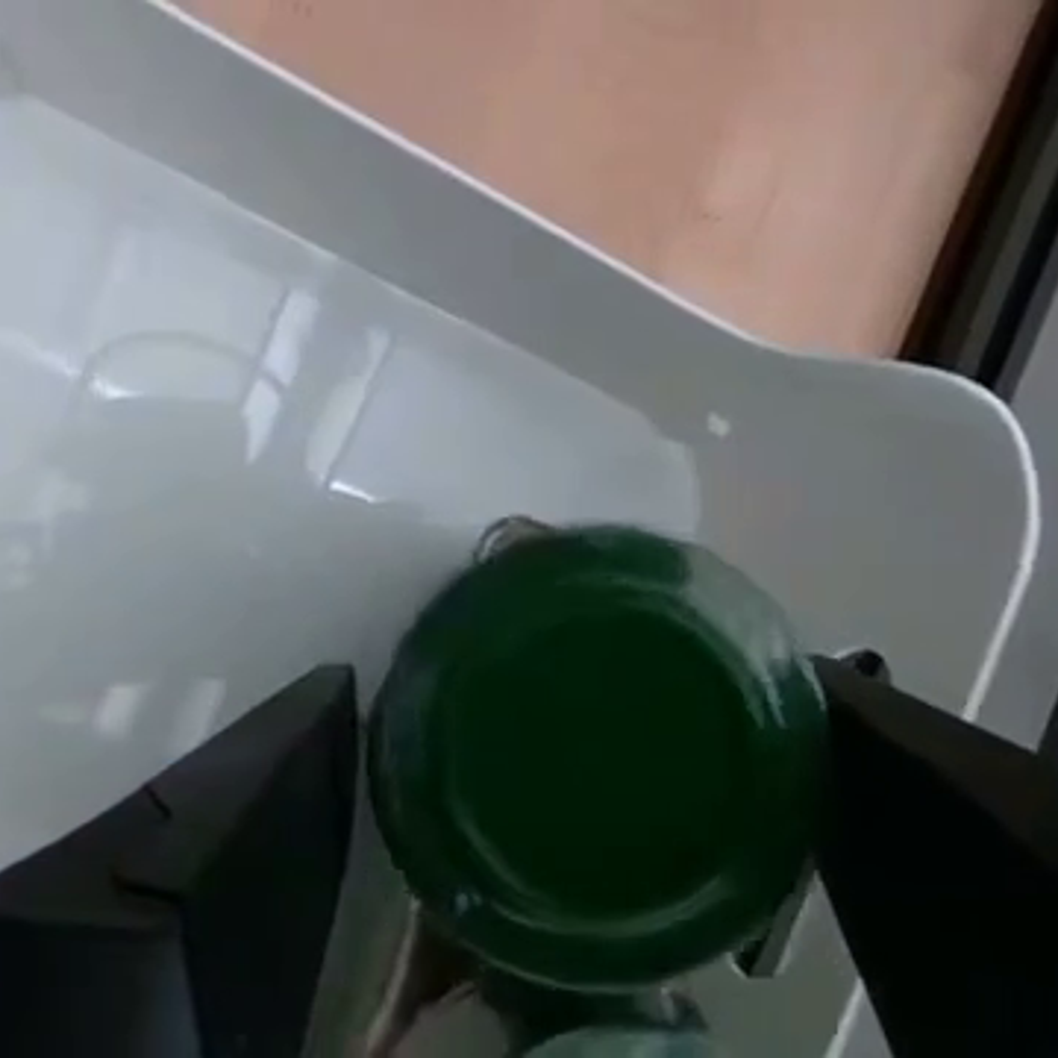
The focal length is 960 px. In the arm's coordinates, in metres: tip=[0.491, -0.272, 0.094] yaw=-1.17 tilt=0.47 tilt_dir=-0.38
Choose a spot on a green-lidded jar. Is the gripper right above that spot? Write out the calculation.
Green-lidded jar: at (601, 718)
Going straight down, the gripper lands at: (563, 693)
Error right in the image ≈ -0.006 m (measured in the arm's xy plane; from this camera angle, the point appears right of the landing spot)
Error up in the image ≈ 0.001 m
Image right, in the arm's axes = (cos(yaw), sin(yaw)) = (cos(-1.17), sin(-1.17)) = (0.390, -0.921)
Image up, in the arm's axes = (-sin(yaw), cos(yaw)) = (0.921, 0.390)
Move = error right × image right + error up × image up = -0.006 × (0.390, -0.921) + 0.001 × (0.921, 0.390) = (-0.001, 0.006) m
Target = tip + move = (0.491, -0.272) + (-0.001, 0.006) = (0.490, -0.266) m
Length of the move = √((-0.001)² + 0.006²) = 0.006 m
Lined up (within 0.02 m)? 0.006 < 0.02, so yes
